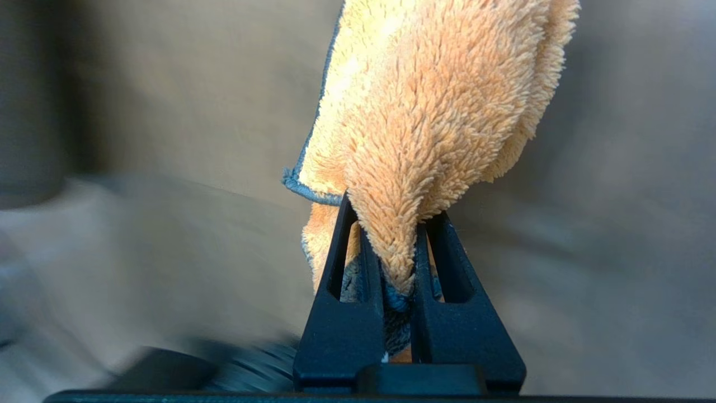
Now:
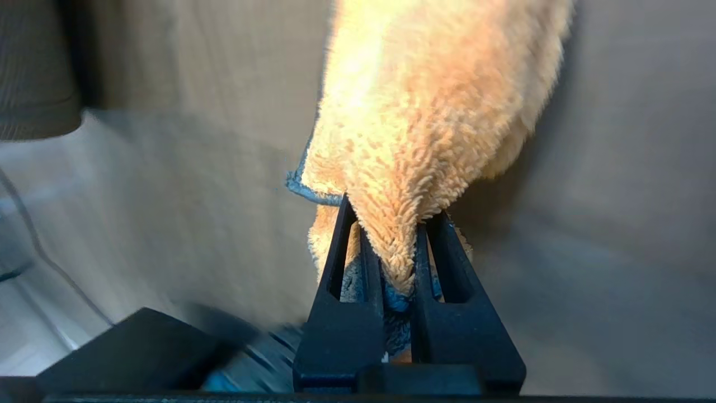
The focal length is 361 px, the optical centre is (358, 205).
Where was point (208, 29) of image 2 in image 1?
[184, 111]
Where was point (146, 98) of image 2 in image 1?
[137, 164]
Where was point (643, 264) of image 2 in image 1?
[495, 245]
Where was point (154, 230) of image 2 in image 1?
[150, 275]
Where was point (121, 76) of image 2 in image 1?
[115, 149]
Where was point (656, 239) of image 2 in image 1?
[497, 227]
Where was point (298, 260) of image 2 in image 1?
[274, 281]
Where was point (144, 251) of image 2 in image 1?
[141, 296]
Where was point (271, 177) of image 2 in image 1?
[243, 216]
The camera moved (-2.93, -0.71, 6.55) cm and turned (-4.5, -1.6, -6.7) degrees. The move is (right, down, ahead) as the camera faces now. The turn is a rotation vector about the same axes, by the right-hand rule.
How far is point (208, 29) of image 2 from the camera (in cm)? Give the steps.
Same point in image 1: (184, 111)
Lens distortion: small
Corrected for the turn = (184, 111) rotated by (4.5, 1.6, 6.7) degrees = (206, 62)
Shift in y = 62 - 29 = 33 px
Pixels from centre = 62 - 205 = -143 px
Depth = (focal length * move down - pixels from centre * move ahead) / shift = (361 * (-0.71) - (-143) * 6.55) / 33 = (-256.31 - (-936.65)) / 33 = 680.34 / 33 = 20.6 cm
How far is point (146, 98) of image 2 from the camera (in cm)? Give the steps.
Same point in image 1: (137, 164)
Lens distortion: small
Corrected for the turn = (137, 164) rotated by (4.5, 1.6, 6.7) degrees = (155, 111)
Shift in y = 111 - 98 = 13 px
Pixels from centre = 111 - 205 = -94 px
Depth = (focal length * move down - pixels from centre * move ahead) / shift = (361 * (-0.71) - (-94) * 6.55) / 13 = (-256.31 - (-615.7)) / 13 = 359.39 / 13 = 27.6 cm
